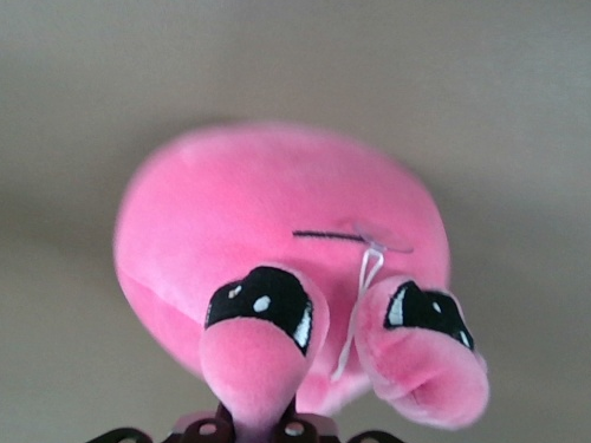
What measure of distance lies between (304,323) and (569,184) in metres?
0.267

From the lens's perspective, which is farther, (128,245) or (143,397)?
(143,397)

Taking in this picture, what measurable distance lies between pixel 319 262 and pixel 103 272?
21.0cm

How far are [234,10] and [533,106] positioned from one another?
207mm

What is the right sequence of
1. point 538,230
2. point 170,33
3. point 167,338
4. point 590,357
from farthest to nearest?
point 590,357, point 538,230, point 170,33, point 167,338

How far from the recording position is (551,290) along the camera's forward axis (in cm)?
35.1

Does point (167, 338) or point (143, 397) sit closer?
point (167, 338)

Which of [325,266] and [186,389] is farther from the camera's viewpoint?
[186,389]

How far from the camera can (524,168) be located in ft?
1.052

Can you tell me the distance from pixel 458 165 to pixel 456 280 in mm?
89

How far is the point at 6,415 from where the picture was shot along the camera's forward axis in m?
0.383

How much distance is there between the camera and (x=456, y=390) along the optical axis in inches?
6.14

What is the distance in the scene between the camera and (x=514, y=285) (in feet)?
1.146

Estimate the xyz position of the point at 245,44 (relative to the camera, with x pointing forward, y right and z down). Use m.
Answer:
(0.293, -0.032, -0.113)

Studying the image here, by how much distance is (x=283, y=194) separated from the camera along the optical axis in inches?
9.60

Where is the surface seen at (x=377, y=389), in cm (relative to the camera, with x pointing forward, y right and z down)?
(16.6, 3.0, 6.2)

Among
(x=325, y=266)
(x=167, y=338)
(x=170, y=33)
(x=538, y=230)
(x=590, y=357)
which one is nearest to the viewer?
(x=325, y=266)

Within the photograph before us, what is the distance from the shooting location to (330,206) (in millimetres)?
245

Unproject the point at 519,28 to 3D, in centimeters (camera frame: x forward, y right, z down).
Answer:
(29.2, 14.3, -12.3)

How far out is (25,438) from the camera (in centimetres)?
39.2

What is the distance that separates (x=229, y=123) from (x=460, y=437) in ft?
1.082

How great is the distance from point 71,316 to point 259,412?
0.282 meters

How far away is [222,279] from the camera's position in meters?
0.208
